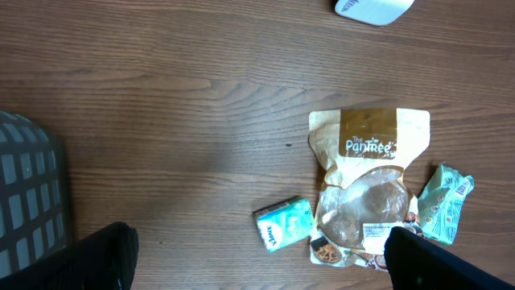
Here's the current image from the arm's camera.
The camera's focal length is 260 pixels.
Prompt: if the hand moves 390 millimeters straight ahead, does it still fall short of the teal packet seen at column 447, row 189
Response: no

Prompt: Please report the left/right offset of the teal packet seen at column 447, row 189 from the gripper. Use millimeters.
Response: 287 millimeters to the right

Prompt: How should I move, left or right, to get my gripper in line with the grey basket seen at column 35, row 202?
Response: left

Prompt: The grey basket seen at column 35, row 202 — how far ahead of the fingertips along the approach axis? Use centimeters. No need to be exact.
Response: 12 centimeters

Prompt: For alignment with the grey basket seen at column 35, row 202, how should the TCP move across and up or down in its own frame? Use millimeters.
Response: 204 millimeters to the left, 78 millimeters down

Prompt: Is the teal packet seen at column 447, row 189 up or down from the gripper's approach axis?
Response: down

